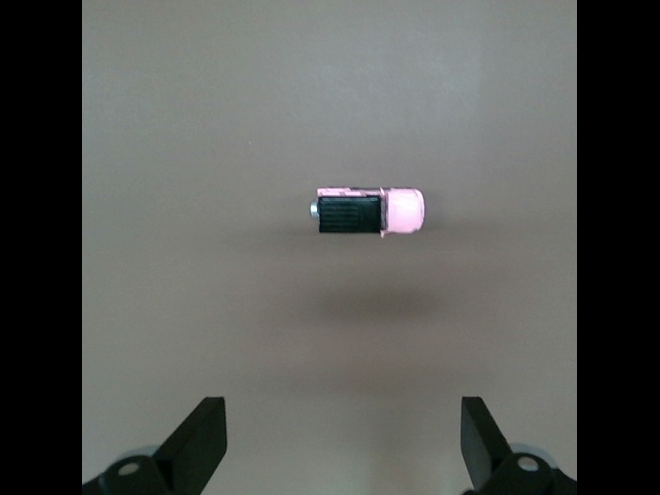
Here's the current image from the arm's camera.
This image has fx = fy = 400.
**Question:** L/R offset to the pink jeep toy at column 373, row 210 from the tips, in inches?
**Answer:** Right: 0.5 inches

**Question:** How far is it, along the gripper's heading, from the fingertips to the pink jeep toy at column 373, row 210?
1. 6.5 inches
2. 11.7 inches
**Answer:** 2. 11.7 inches

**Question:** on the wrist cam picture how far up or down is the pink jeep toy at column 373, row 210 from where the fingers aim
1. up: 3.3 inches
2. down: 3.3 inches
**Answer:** 1. up: 3.3 inches

